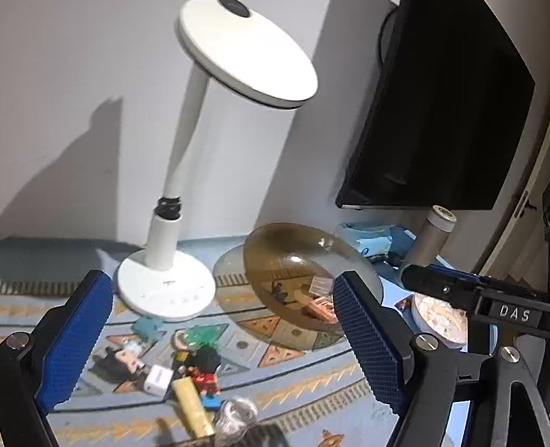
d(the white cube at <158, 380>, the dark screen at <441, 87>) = 694 mm
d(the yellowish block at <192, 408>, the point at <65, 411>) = 146 mm
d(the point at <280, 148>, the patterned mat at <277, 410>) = 435 mm
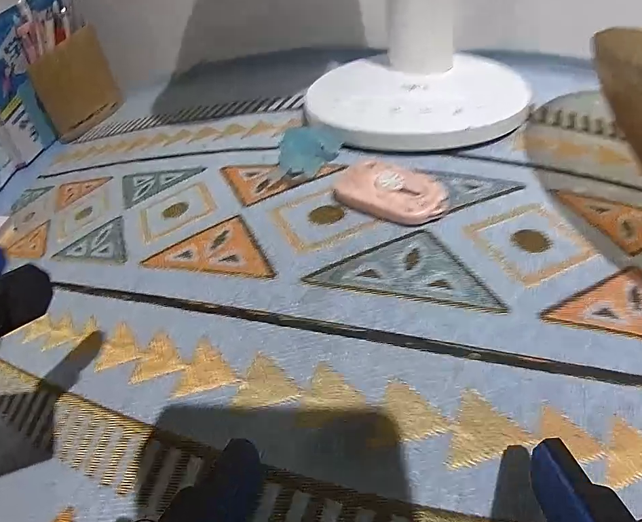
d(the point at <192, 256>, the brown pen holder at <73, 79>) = 364 mm
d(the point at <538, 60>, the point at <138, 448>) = 391 mm
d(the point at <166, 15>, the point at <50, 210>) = 254 mm
